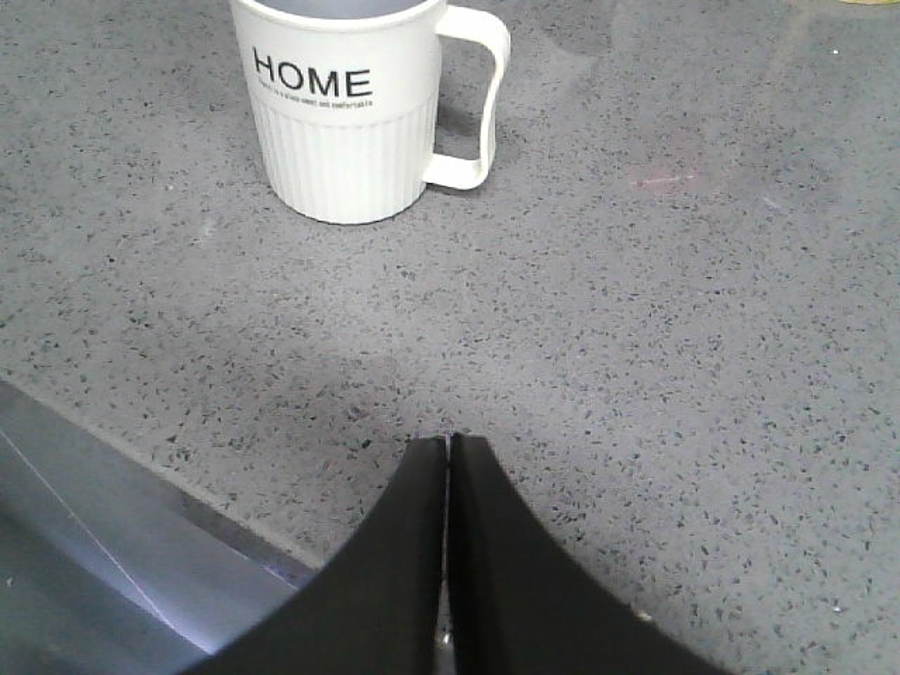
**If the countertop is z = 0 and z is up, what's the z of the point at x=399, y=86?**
~6.8 cm

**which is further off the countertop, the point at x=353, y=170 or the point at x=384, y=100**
The point at x=384, y=100

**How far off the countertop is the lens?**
~22.0 cm

